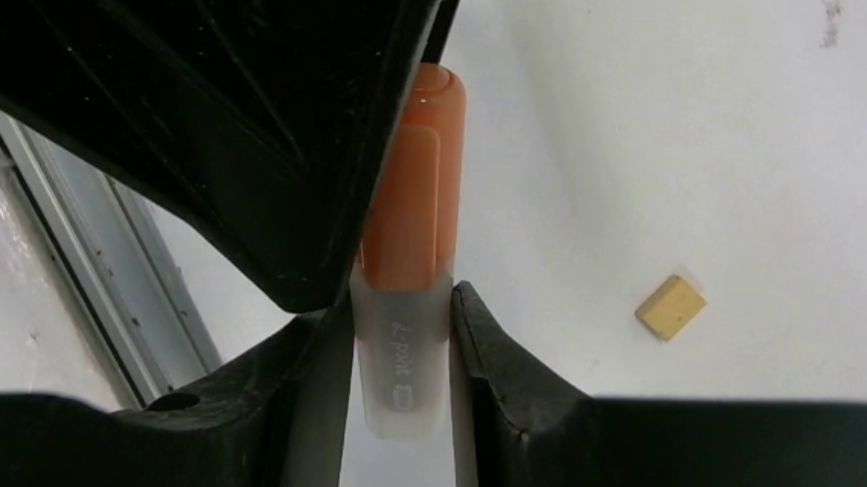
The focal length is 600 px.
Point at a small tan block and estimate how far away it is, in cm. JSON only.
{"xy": [671, 306], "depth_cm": 33.4}
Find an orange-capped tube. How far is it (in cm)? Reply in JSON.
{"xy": [409, 213], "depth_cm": 10.9}
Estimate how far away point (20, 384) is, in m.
0.320
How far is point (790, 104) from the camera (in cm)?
33.3
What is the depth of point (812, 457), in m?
0.032
